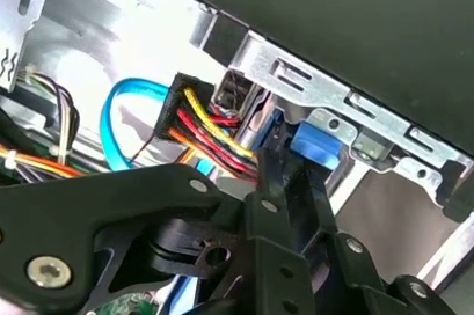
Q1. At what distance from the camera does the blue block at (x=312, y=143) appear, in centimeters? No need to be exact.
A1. 15

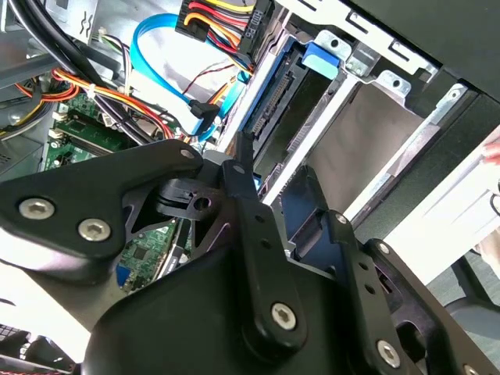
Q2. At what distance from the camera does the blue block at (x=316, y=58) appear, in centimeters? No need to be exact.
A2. 14

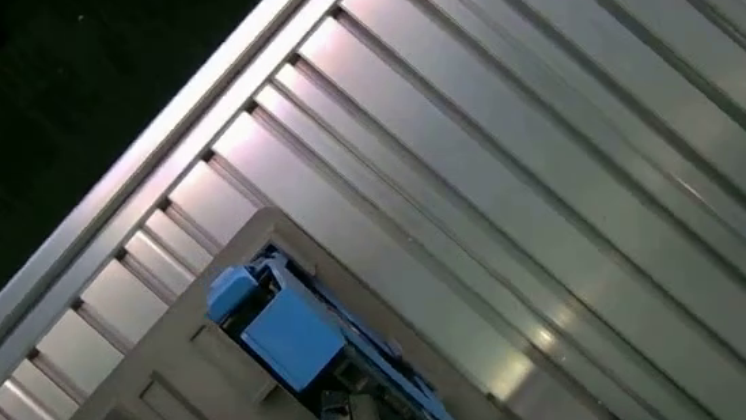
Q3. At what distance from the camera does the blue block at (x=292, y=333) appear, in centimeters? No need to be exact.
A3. 17

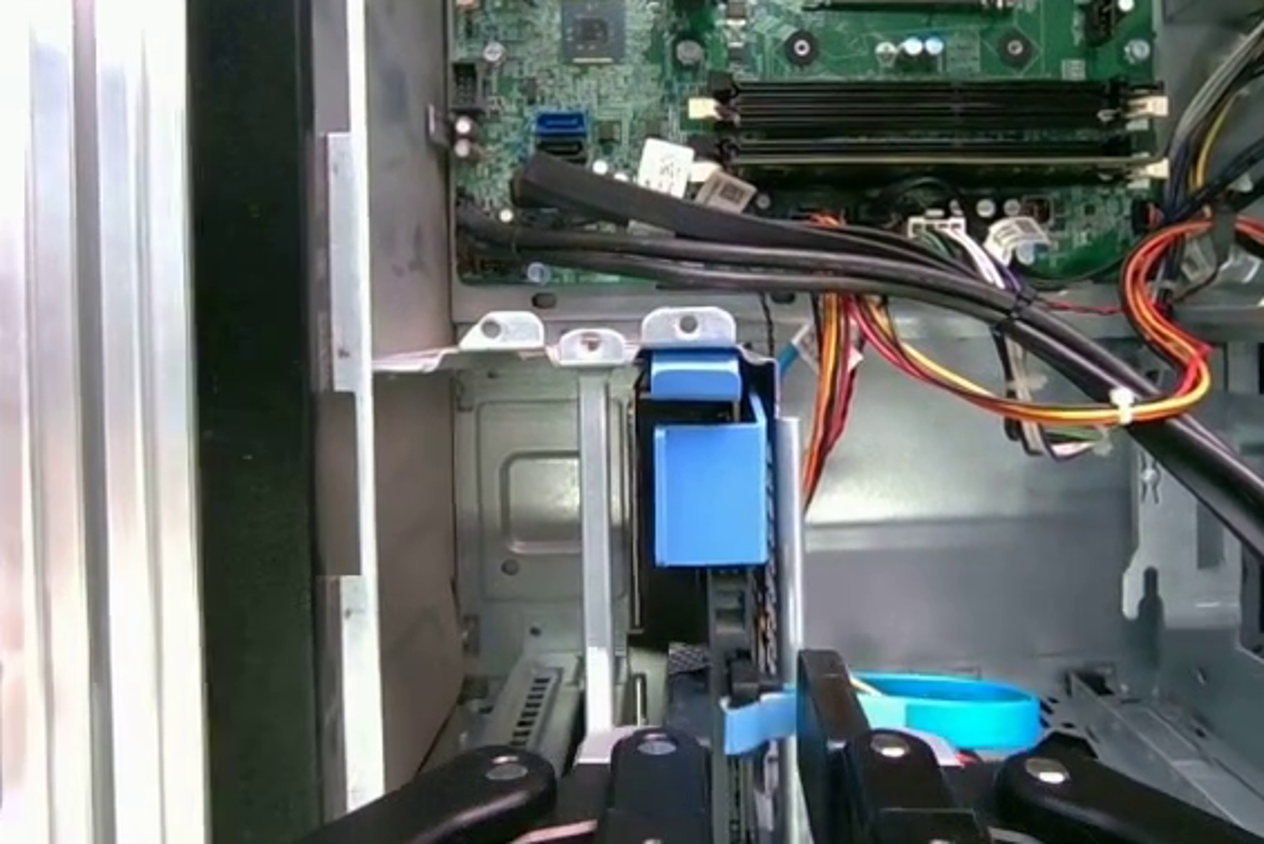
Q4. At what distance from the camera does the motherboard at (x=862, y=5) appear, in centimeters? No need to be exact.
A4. 30

